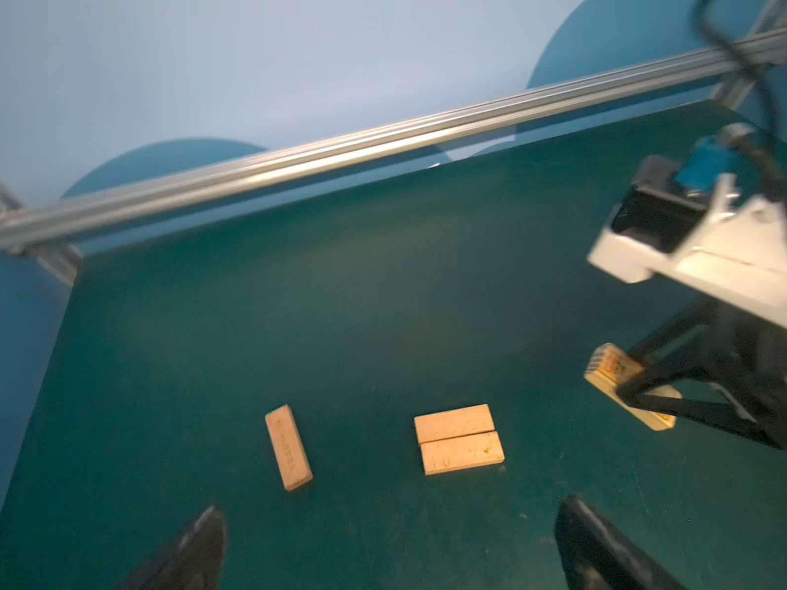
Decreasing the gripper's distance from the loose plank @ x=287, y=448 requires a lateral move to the left.
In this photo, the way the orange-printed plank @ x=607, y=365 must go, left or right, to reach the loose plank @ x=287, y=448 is left.
